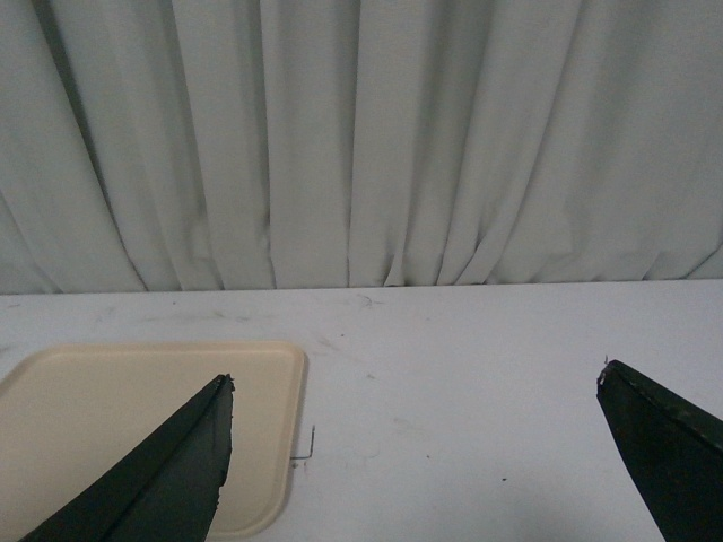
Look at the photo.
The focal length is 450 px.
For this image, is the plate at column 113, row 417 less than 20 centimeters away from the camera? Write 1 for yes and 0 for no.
0
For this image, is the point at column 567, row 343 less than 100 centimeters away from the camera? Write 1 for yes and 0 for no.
1
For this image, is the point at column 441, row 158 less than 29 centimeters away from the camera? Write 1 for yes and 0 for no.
0
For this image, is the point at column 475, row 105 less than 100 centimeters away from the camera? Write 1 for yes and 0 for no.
1
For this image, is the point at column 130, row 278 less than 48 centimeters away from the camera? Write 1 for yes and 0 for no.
0
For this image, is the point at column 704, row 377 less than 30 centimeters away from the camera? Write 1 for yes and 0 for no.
0
